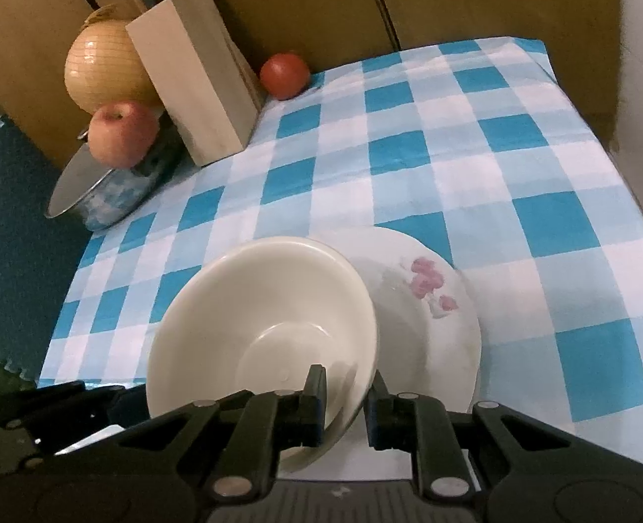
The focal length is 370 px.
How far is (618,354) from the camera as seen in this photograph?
0.162 meters

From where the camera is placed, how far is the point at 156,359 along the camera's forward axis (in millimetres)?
159

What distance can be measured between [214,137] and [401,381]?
1.198 feet

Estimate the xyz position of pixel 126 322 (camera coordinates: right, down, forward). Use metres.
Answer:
(-0.202, 0.059, 0.343)

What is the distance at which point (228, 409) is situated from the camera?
98mm

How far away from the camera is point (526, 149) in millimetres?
277

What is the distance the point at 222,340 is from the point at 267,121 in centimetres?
35.9

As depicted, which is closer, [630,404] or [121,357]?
[630,404]

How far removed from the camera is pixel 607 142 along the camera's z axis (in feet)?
1.715

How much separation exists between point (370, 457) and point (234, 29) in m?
0.540

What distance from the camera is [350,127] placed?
382 millimetres

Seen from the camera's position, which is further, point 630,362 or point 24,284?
point 24,284

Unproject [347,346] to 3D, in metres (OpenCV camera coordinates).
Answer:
(0.011, 0.037, 0.158)

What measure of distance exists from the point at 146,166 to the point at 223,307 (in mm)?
301

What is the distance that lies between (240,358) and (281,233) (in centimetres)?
15.7

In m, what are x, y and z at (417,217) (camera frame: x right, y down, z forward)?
(0.073, -0.034, 0.277)

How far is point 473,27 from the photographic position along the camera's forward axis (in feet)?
1.352

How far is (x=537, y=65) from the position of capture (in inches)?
13.55

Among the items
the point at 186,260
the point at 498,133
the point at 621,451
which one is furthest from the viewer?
the point at 186,260

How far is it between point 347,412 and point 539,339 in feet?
0.465

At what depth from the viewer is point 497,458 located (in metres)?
0.062

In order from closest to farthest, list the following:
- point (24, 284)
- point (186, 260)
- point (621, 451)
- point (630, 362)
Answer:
point (621, 451)
point (630, 362)
point (186, 260)
point (24, 284)

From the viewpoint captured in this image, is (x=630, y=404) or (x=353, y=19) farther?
(x=353, y=19)
